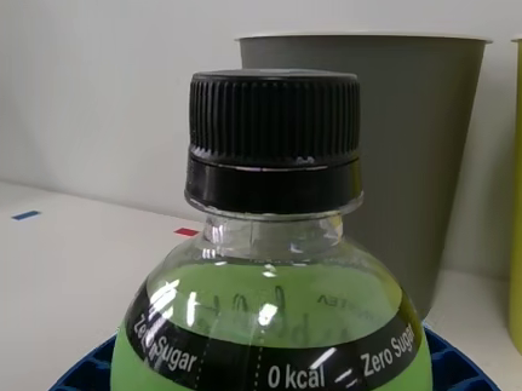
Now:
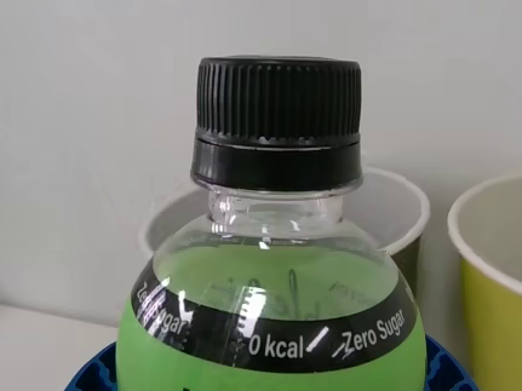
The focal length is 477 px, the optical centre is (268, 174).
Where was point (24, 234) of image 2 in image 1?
[95, 109]
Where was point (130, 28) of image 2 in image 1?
out of view
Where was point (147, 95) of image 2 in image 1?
out of view
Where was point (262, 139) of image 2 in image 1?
moved
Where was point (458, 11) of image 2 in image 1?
out of view
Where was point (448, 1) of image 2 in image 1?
out of view
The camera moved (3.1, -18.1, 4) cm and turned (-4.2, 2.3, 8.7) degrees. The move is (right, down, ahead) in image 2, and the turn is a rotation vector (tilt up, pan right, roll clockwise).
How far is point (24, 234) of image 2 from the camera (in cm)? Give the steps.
In image 1: (95, 109)
Lens distortion: small
With the camera's turn undone = (95, 109) rotated by (4.2, -2.3, -8.7) degrees = (60, 101)
Parallax in y = 101 - 234 = -133 px
Pixels from centre = 101 - 174 = -73 px
Depth = (focal length * move down - pixels from centre * move ahead) / parallax = (477 * (-18.1) - (-73) * 4) / (-133) = (-8633.7 - (-292)) / (-133) = -8341.7 / (-133) = 62.7 cm
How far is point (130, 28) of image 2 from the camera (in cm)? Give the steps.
In image 1: out of view, so can't triangulate
Depth by eye ~ 44.7 cm
